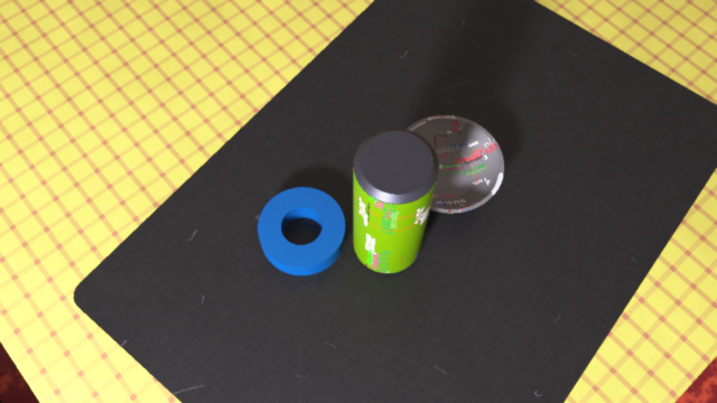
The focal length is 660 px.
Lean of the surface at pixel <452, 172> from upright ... 90°
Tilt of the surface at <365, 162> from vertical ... 87°
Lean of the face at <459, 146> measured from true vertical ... 48°
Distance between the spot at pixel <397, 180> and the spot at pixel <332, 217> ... 13 cm
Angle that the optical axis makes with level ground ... 64°
